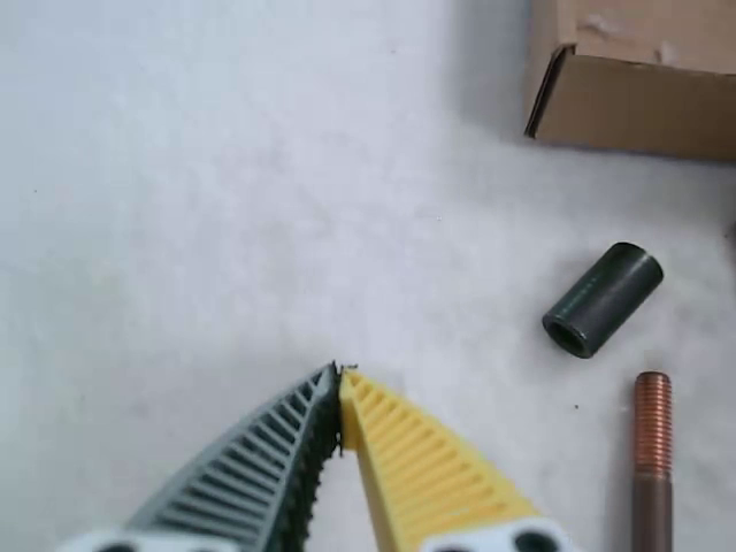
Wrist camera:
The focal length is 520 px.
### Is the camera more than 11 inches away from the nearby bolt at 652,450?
Nope

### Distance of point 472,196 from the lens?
~7.1 inches

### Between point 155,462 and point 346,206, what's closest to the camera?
Point 155,462

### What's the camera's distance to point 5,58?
~8.7 inches

